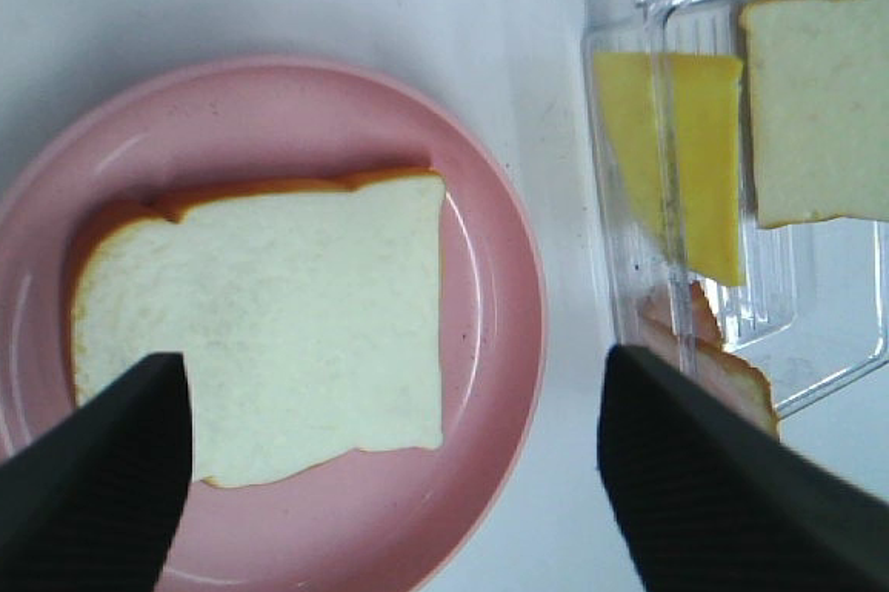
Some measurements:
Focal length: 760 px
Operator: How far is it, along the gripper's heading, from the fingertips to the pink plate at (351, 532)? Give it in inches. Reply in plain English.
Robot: Along the tool axis, the pink plate at (351, 532) sits beyond the tool tip by 5.3 inches.
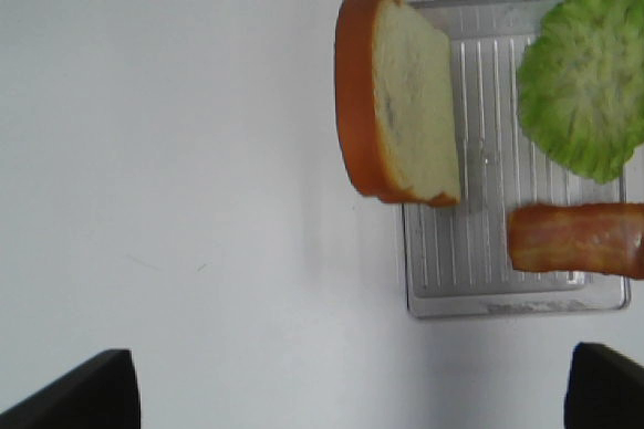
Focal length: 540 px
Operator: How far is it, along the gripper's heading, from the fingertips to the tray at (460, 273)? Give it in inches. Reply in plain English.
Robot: Along the tool axis, the tray at (460, 273) sits beyond the tool tip by 9.5 inches.
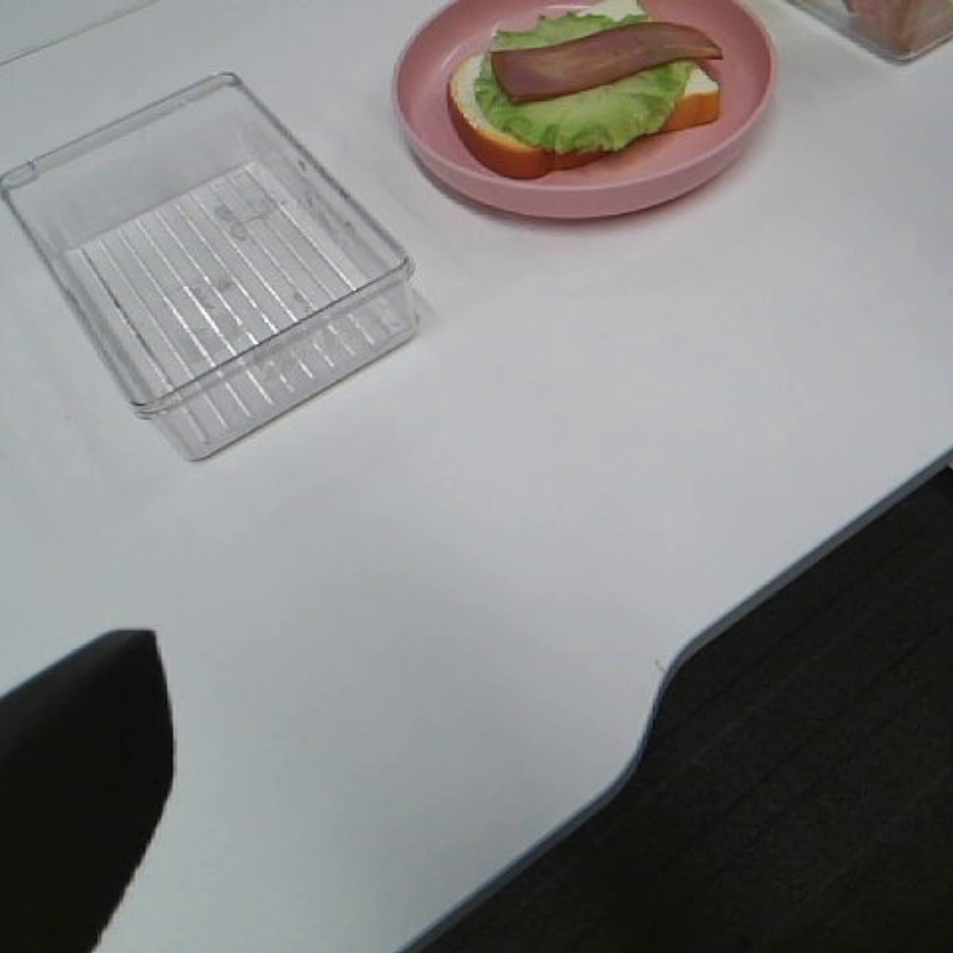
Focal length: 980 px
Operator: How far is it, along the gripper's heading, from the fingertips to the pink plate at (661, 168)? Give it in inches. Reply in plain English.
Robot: Along the tool axis, the pink plate at (661, 168) sits beyond the tool tip by 17.3 inches.
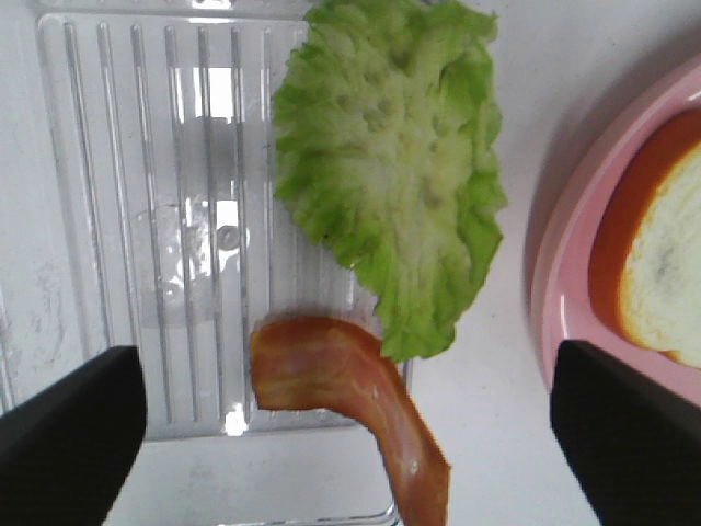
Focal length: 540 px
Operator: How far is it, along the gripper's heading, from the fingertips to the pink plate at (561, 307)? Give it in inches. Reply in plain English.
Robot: Along the tool axis, the pink plate at (561, 307) sits beyond the tool tip by 4.0 inches.
